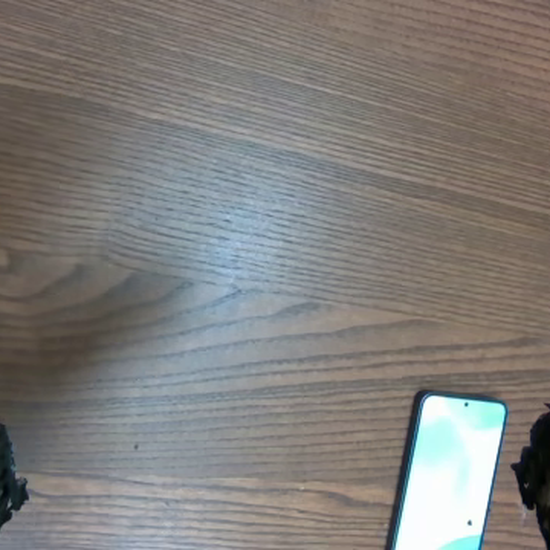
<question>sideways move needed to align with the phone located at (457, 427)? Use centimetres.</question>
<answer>right: 14</answer>
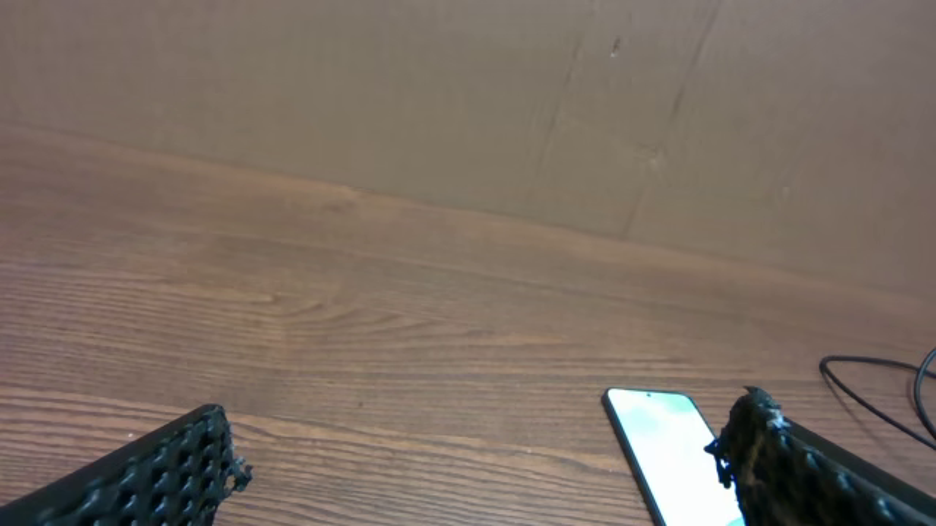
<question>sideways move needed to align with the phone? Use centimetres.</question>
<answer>right: 14</answer>
